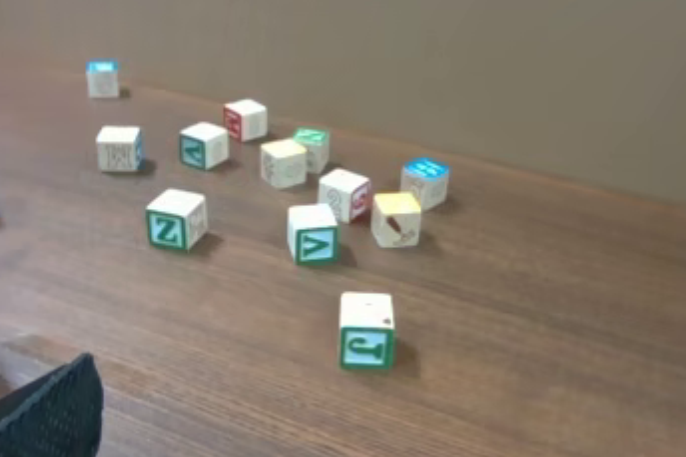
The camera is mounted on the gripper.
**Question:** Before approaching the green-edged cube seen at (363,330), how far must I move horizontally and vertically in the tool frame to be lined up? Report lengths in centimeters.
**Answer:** 2.9 centimeters to the left; 15.9 centimeters down

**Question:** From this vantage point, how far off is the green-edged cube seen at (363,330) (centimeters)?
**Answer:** 35.2 centimeters

